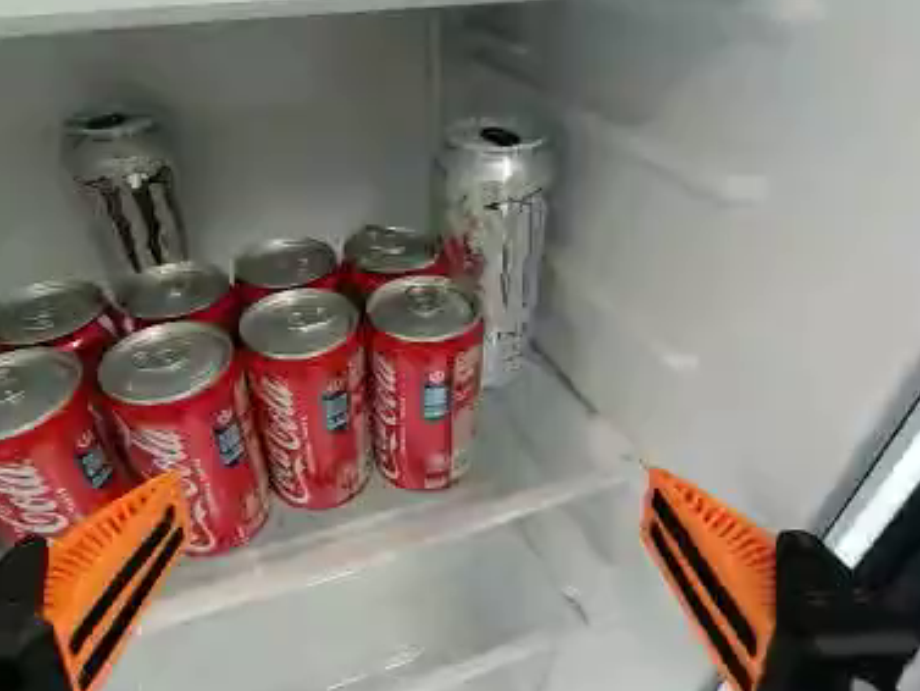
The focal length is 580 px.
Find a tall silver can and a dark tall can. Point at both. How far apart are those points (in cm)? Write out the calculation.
Tall silver can: pixel (496, 238), depth ≈ 31.7 cm
Dark tall can: pixel (125, 196), depth ≈ 33.6 cm
Offset across the image ≈ 21.3 cm
Depth offset = 33.6 - 31.7 = 1.9 cm
Straight-line distance = √(offset across the image² + depth offset²) = √(21.3² + 1.9²) = 21.4 cm
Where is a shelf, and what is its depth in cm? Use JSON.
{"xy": [337, 550], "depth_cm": 27.9}
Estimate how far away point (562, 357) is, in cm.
38.0
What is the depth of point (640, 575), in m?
0.350
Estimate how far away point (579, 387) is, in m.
0.369
